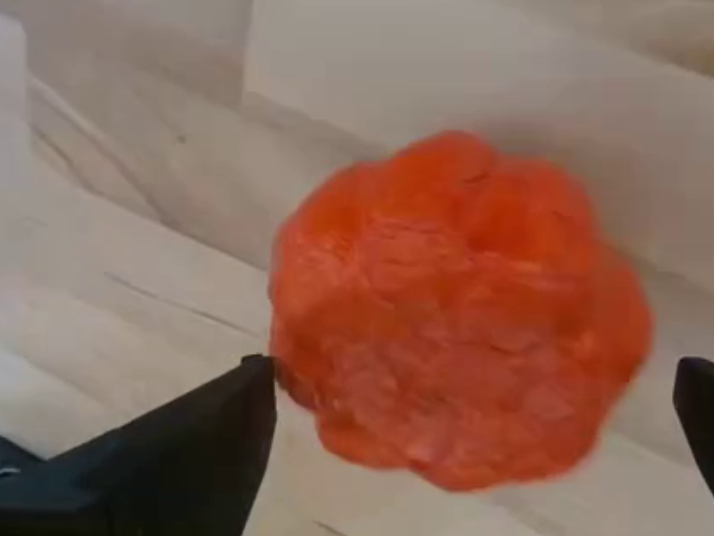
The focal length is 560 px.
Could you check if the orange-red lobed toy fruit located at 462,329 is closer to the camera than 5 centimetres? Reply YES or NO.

NO.

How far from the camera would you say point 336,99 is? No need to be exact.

Around 15 centimetres.

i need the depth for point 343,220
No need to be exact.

Around 10 centimetres.

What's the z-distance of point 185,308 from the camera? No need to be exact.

Around 21 centimetres.

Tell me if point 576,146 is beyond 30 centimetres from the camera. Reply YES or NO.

NO.

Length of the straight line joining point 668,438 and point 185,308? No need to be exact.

Around 16 centimetres.

